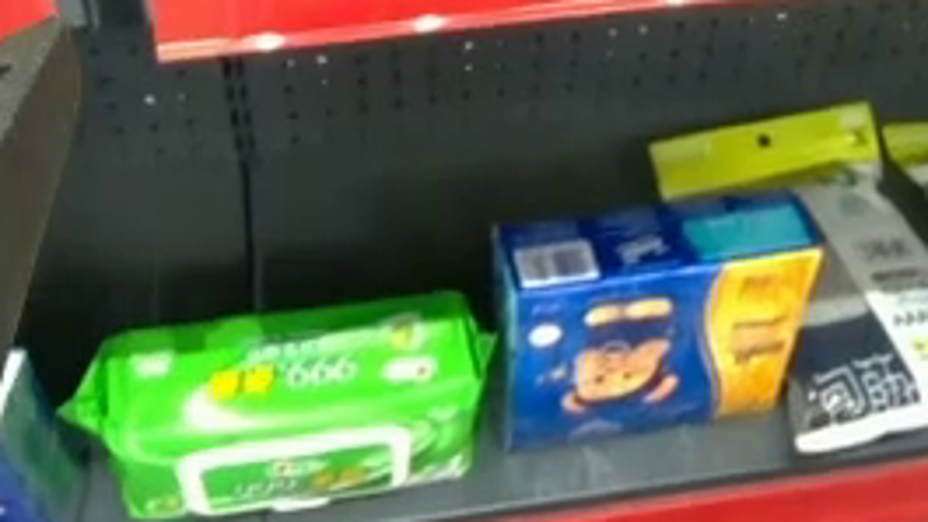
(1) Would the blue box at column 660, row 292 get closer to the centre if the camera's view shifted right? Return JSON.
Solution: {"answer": "yes"}
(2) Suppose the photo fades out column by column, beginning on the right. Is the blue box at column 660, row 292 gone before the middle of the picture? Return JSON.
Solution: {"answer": "yes"}
